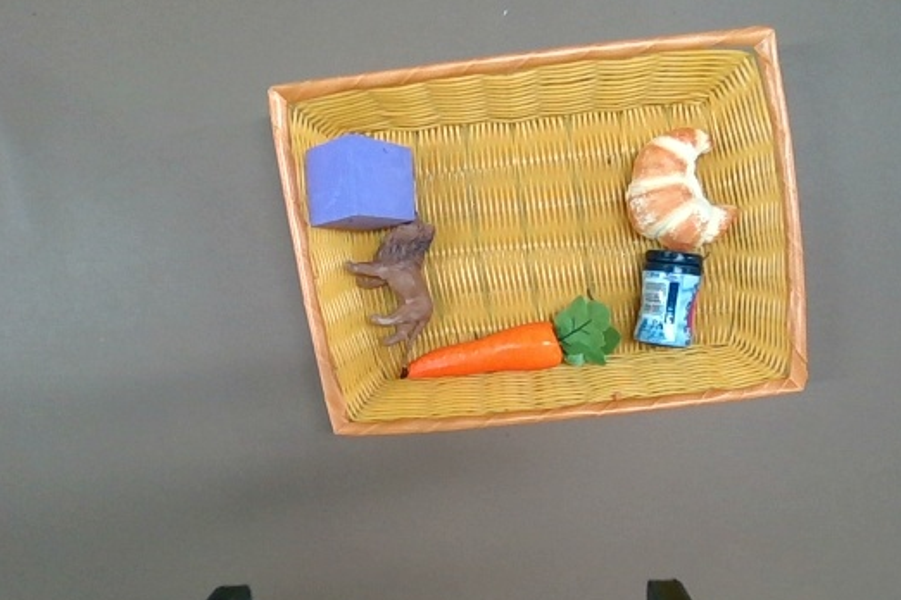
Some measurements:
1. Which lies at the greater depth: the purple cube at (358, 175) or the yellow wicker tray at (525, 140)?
the yellow wicker tray
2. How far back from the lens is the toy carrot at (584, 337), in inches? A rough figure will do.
22 in
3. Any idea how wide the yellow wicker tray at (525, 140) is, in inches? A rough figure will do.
16 in
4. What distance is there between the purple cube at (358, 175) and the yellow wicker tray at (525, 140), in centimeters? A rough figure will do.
16 cm
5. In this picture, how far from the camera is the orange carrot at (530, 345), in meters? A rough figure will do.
0.57 m
